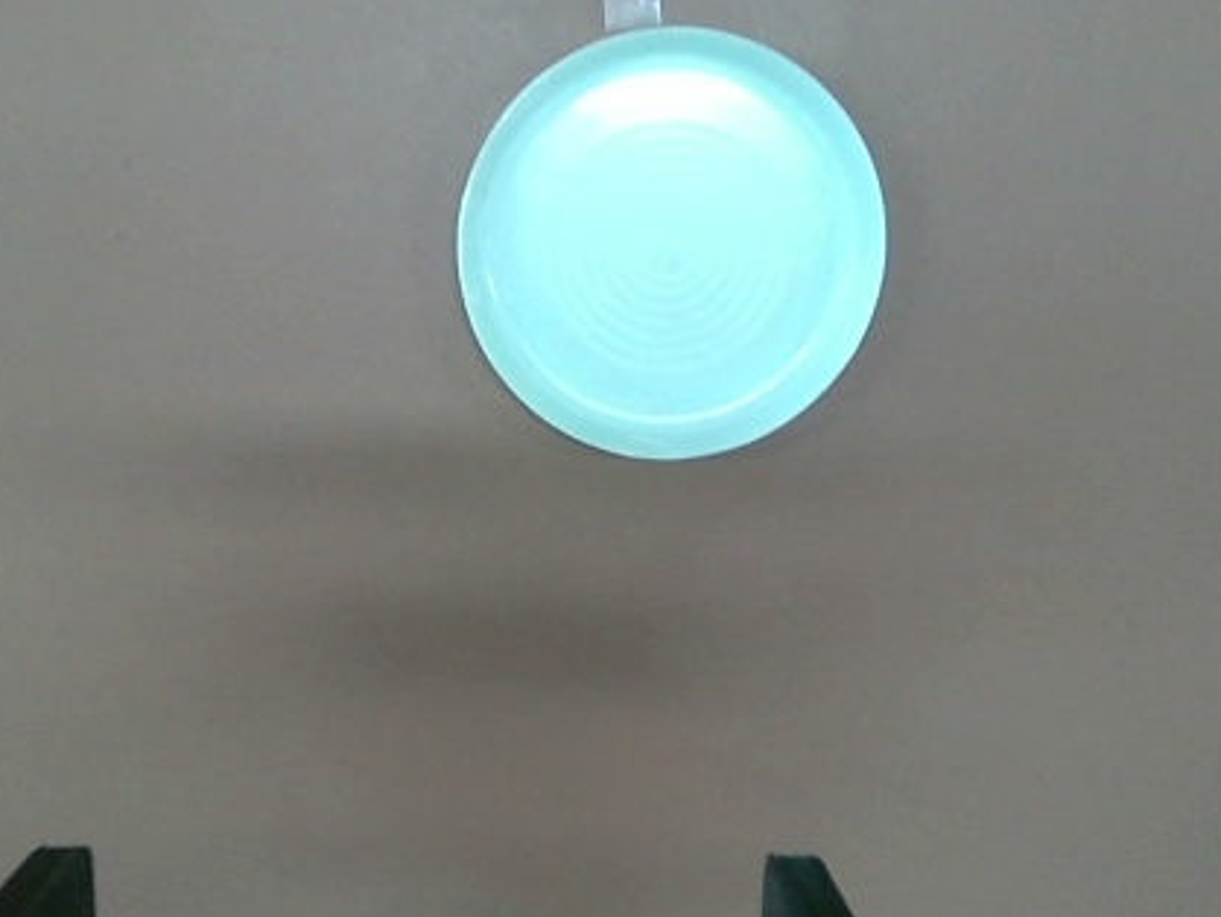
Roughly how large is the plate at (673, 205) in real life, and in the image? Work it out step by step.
Real size ≈ 18.5 cm
Opposite edges: (671, 27), (671, 457)
Size in pixels = 457 − 27 = 430 px
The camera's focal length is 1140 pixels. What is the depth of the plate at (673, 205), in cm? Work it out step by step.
Depth = focal length × real size / size in pixels = 1140 × 18.5 / 430 = 49.0 cm
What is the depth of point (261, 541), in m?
0.538
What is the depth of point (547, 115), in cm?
48.5
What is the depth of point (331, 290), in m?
0.510
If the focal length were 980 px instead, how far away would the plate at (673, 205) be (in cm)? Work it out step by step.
Depth = focal length × real size / size in pixels = 980 × 18.5 / 430 = 42.2 cm
